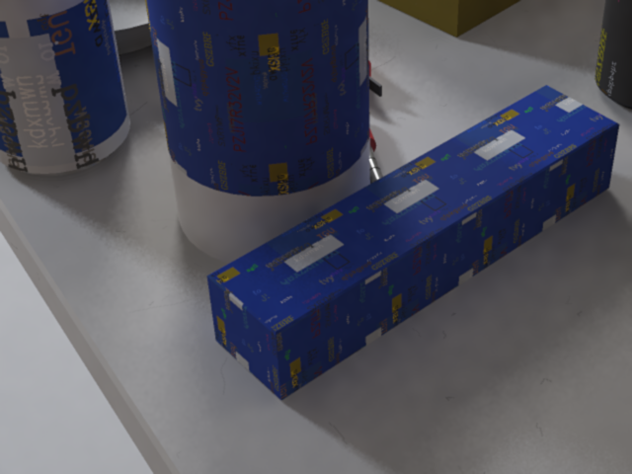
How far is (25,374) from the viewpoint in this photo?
157.0cm

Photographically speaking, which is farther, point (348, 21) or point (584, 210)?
point (584, 210)

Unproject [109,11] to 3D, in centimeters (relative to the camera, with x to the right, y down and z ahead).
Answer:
(-9.4, -10.3, 52.6)

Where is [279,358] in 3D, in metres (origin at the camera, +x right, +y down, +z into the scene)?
(-0.013, 0.045, 0.424)

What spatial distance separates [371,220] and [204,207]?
0.073m

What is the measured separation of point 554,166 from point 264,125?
4.99 inches

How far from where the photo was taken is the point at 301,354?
0.431 meters

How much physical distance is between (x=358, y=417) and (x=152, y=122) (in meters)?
0.218

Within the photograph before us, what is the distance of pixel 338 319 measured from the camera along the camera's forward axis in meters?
0.436

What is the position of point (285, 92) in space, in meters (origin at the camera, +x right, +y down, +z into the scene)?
(-0.011, -0.055, 0.438)

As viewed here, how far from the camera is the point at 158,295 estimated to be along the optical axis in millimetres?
486

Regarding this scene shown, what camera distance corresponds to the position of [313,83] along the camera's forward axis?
0.440 metres

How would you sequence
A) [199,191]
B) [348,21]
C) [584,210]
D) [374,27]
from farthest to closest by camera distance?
[374,27] → [584,210] → [199,191] → [348,21]

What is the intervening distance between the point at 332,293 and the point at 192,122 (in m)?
0.091

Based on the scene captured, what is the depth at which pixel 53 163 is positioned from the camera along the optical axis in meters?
0.539

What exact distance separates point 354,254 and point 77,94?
161 mm

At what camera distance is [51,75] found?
51.0cm

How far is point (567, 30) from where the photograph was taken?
633 millimetres

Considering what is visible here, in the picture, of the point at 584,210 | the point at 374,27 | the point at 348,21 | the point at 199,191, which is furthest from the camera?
the point at 374,27

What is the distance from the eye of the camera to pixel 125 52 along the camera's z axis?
616 millimetres

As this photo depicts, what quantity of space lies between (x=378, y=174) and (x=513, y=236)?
7.2cm

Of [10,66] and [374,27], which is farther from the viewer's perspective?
[374,27]
